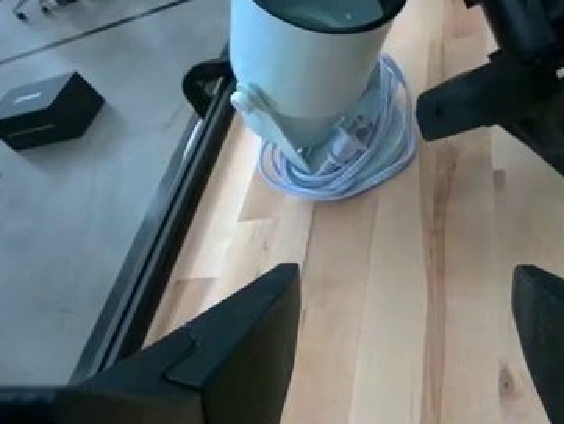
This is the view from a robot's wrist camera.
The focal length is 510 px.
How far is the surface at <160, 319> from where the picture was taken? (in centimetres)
43.0 centimetres
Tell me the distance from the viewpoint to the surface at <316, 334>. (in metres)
0.349 metres
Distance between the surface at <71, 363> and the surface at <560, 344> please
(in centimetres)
193.5 centimetres
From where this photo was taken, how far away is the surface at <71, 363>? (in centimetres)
180.7 centimetres
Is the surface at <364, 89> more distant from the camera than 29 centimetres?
yes
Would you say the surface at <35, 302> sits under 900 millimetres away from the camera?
no
